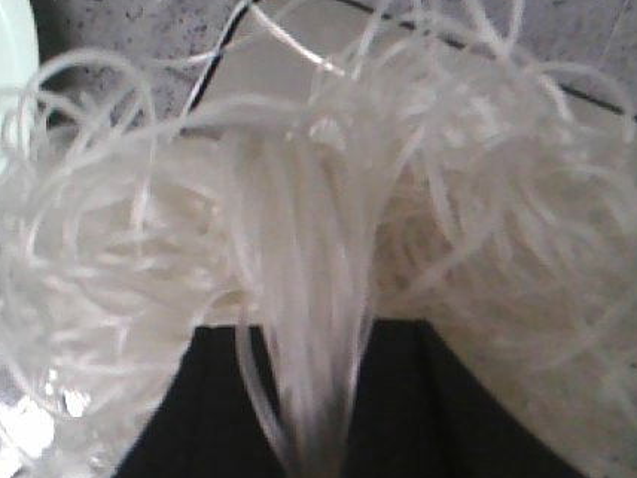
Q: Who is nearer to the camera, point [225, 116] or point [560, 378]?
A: Point [560, 378].
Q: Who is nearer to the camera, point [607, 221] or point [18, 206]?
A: Point [18, 206].
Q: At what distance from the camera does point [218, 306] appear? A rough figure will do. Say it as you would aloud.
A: One hundred thirty-five millimetres.
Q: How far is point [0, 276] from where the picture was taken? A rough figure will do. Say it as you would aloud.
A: One hundred fifty-one millimetres.
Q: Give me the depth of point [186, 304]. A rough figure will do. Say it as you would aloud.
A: One hundred thirty-eight millimetres.
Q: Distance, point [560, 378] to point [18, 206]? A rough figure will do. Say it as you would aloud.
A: One hundred fifteen millimetres.
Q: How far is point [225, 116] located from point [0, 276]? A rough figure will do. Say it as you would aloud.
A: Seventy-six millimetres.
